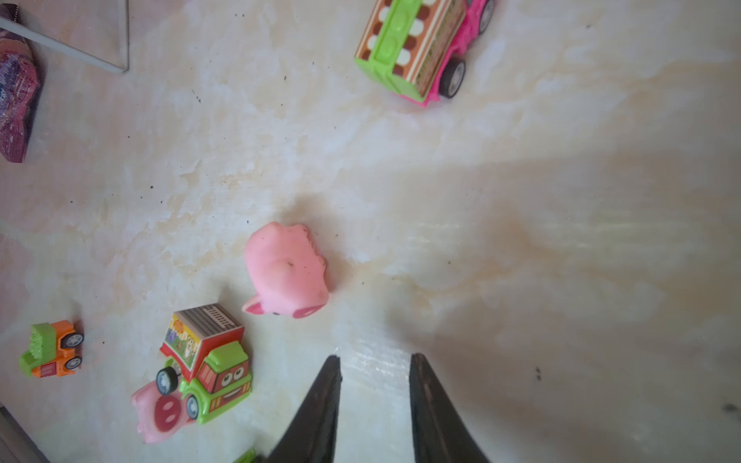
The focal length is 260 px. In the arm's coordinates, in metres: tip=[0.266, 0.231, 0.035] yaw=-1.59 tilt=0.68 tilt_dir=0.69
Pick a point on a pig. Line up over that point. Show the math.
Pig: at (286, 267)
Spot straight below the gripper: (394, 343)
Offset right in the image ≈ -0.037 m
Offset up in the image ≈ 0.033 m
Image right, in the arm's axes = (cos(yaw), sin(yaw)) = (cos(-1.59), sin(-1.59)) = (-0.019, -1.000)
Image up, in the arm's axes = (-sin(yaw), cos(yaw)) = (1.000, -0.019)
Move = offset right * image right + offset up * image up = -0.037 * (-0.019, -1.000) + 0.033 * (1.000, -0.019) = (0.034, 0.036) m
New position = tip + move = (0.266, 0.231) + (0.034, 0.036) = (0.300, 0.267) m
Distance to move = sqrt(0.034^2 + 0.036^2) = 0.050 m
Lined up already (within 0.02 m)? 0.050 >= 0.02, so no
